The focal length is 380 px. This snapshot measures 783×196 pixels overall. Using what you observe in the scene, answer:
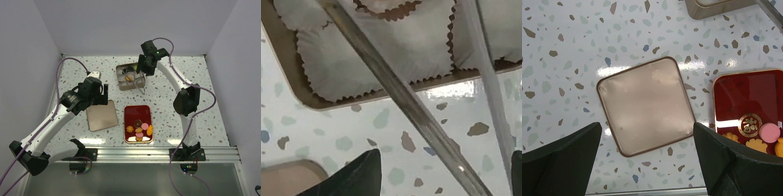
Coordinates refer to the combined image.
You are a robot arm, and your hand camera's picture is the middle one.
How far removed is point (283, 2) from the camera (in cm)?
29.1

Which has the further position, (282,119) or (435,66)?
(282,119)

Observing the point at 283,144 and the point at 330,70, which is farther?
the point at 283,144

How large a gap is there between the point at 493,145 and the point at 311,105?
14.7 centimetres

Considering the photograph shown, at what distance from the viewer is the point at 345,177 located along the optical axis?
0.114m

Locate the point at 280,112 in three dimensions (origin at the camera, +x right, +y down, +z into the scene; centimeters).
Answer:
(-10.5, 1.5, 38.2)

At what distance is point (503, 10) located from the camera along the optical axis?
0.256m

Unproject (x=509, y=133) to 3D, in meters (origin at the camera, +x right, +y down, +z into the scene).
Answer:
(0.095, 0.028, 0.292)

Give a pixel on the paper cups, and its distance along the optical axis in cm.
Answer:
(412, 37), 29.2 cm

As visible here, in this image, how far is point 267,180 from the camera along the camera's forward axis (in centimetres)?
42.4

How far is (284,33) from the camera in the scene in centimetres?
28.6

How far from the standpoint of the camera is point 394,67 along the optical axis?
29.6 cm

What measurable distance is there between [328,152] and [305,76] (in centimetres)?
10.2

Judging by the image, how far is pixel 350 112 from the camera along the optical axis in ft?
1.145

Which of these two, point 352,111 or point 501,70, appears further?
point 352,111

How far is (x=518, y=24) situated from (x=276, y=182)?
30.0 centimetres

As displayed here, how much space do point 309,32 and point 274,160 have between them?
0.164 metres

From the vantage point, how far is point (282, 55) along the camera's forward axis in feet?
0.934
